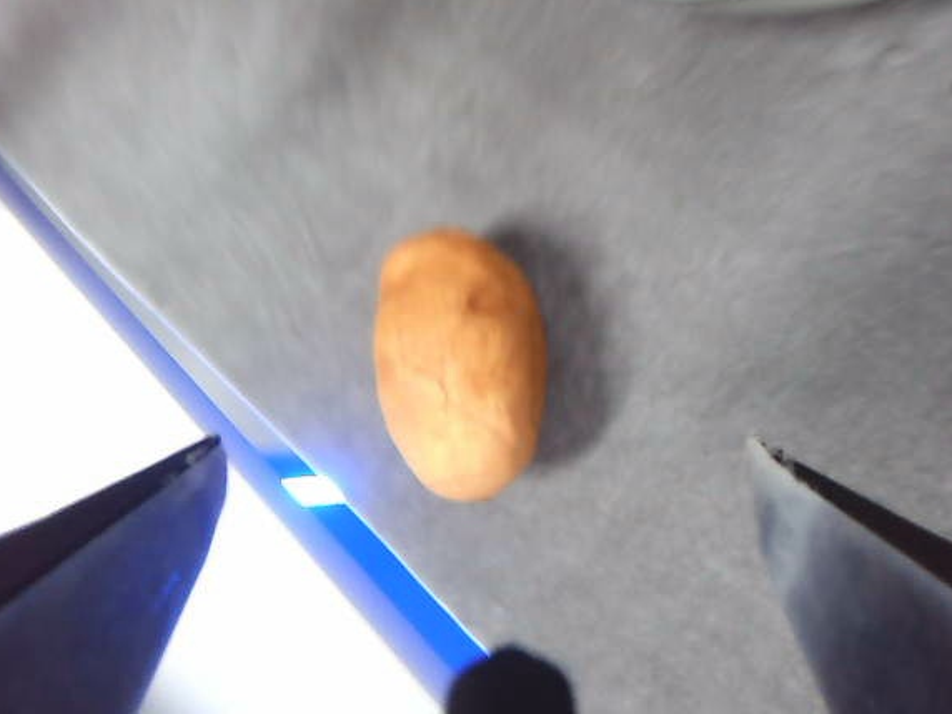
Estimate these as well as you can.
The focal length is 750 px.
> Does the potato surpass 3 centimetres in width?
A: No
B: Yes
B
> What is the real-world size of the potato at its longest?
A: 6.0 centimetres
B: 20.0 centimetres
C: 13.4 centimetres
D: 9.0 centimetres
D
> What's the camera's distance to the potato?
A: 15.4 centimetres
B: 24.0 centimetres
B
